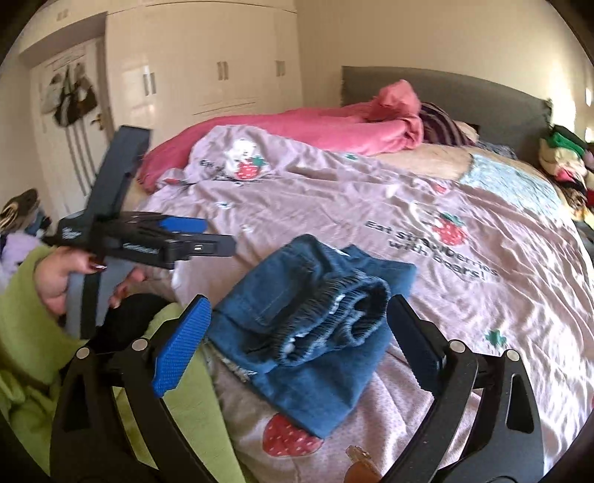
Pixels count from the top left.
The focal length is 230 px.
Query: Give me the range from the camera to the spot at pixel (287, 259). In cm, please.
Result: 28.2cm
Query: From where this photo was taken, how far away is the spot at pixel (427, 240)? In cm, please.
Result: 35.1cm
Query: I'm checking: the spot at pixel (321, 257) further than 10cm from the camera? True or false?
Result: true
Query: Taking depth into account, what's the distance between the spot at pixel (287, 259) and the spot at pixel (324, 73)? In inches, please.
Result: 111.5in
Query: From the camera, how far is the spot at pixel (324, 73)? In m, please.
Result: 2.240m
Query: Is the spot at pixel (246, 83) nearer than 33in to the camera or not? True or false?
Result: false
